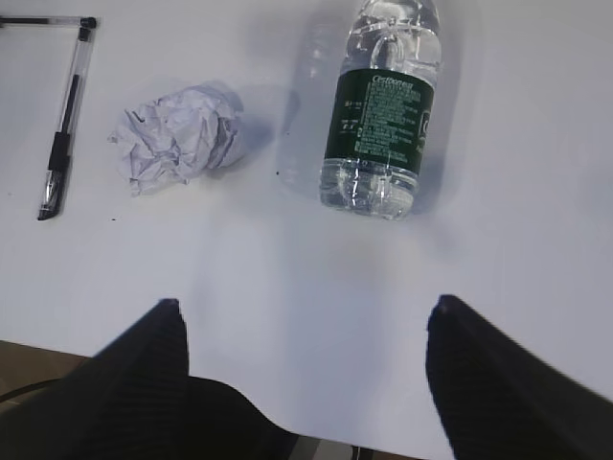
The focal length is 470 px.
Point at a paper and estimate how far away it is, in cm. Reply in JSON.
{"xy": [178, 139], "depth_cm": 28.9}
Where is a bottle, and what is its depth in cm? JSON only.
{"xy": [383, 115], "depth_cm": 26.8}
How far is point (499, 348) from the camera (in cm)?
9.0
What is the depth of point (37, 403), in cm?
7.4
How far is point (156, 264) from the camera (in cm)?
34.6
